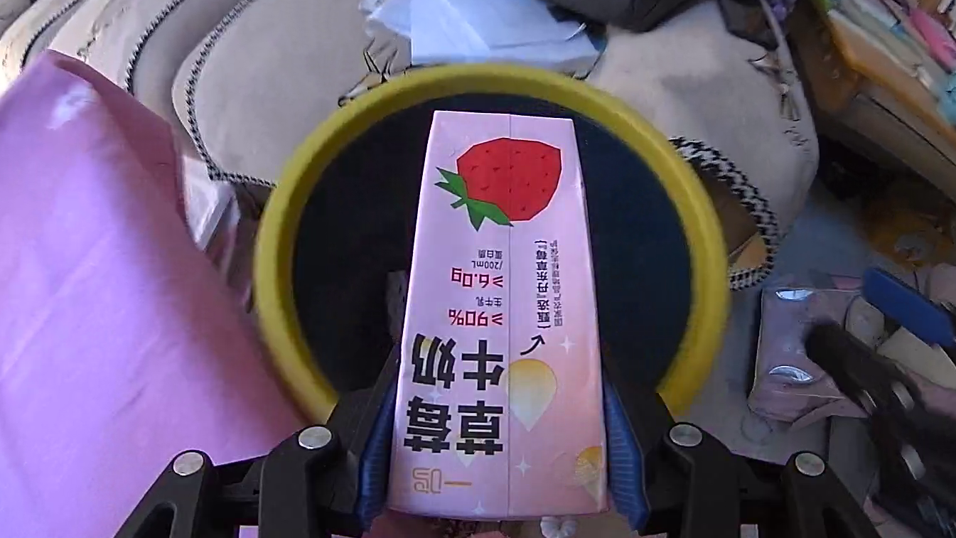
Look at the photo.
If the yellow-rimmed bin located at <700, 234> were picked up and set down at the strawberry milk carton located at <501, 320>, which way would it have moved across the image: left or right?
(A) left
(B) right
A
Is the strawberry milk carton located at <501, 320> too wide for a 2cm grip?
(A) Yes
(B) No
A
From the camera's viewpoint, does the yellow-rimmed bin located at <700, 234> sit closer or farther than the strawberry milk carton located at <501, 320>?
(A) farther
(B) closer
A
